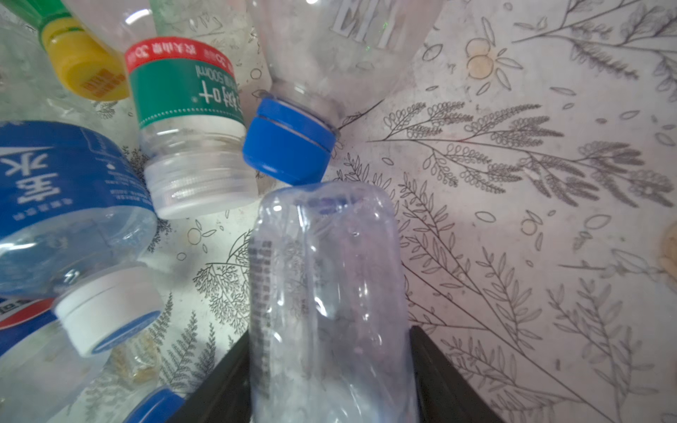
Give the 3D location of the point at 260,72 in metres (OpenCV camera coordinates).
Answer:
(-0.040, -0.068, 0.128)

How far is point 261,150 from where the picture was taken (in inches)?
3.02

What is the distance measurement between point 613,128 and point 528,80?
0.036m

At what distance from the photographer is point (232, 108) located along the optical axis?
0.098 m

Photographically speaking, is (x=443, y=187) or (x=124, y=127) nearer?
(x=443, y=187)

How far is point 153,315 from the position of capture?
0.353 ft

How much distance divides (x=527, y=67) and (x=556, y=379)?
120 millimetres

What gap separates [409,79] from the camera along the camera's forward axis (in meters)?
0.111

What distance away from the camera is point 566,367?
9.4 centimetres

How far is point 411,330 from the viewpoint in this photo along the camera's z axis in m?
0.091

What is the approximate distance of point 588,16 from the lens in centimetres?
9.6

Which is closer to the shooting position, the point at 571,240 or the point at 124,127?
the point at 571,240

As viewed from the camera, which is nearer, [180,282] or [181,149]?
[181,149]

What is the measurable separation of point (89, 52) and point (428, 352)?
17.9 centimetres

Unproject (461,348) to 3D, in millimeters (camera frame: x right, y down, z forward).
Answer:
(55, 57, 102)

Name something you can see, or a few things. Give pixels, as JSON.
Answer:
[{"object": "clear crumpled bottle", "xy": [329, 274]}]

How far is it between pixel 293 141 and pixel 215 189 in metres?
0.037

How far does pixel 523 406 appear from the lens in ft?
0.316
